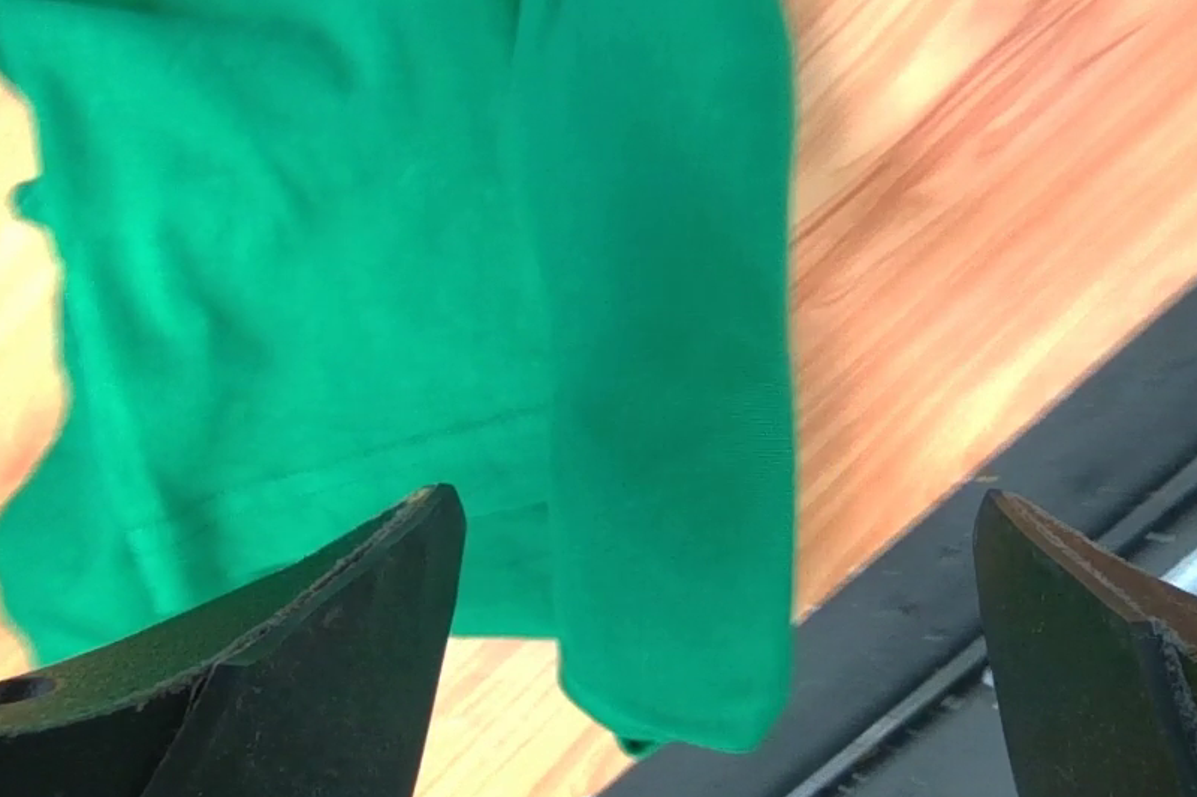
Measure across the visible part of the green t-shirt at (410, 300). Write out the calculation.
Real size ≈ 17.4 cm
Opposite edges: (65, 300), (786, 300)
Size in pixels = 786 − 65 = 721 px
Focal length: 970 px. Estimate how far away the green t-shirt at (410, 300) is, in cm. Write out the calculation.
Distance = focal length × real size ÷ size in pixels = 970 × 17.4 ÷ 721 = 23.4 cm
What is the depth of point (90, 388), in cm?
23.6
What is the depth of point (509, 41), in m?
0.225
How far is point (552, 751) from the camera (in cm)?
25.2
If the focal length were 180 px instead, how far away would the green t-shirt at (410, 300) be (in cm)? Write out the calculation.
Distance = focal length × real size ÷ size in pixels = 180 × 17.4 ÷ 721 = 4.3 cm
